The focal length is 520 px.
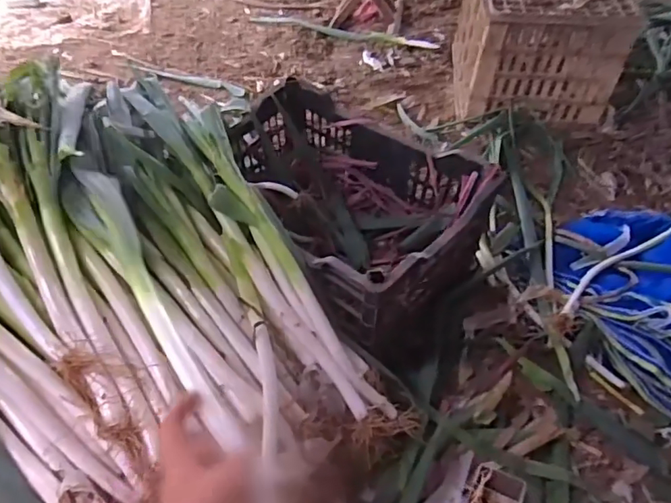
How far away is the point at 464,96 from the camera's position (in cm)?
138.3

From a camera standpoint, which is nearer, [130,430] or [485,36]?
[130,430]

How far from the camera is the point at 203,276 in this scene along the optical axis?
2.452 feet

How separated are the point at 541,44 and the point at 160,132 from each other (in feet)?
2.93

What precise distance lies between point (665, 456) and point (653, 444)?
41 millimetres

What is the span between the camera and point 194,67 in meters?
1.60

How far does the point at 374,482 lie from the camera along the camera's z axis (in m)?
0.76

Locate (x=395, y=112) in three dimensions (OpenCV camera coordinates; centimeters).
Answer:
(15.8, -38.2, 145.1)

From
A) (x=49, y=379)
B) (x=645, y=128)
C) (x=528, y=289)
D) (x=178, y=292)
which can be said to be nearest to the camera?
(x=49, y=379)

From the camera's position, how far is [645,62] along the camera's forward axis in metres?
1.57

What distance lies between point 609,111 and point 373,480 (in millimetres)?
1142

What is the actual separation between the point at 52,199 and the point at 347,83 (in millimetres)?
1035

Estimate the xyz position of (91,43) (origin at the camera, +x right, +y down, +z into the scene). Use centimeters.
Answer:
(-83.2, -70.7, 169.6)

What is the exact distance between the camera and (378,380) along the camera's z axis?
758mm

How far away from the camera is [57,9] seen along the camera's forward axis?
186.8 centimetres

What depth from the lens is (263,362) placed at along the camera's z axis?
0.68 meters

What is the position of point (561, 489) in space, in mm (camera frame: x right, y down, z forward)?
(316, 339, 787)

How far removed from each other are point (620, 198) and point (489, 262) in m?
0.38

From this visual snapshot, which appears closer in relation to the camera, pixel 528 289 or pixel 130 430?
pixel 130 430

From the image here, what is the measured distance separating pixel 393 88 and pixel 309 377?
104.3 centimetres

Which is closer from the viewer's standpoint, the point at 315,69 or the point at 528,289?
the point at 528,289

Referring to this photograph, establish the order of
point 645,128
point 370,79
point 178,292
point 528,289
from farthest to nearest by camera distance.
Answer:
point 370,79
point 645,128
point 528,289
point 178,292

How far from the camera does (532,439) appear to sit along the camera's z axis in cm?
82.2
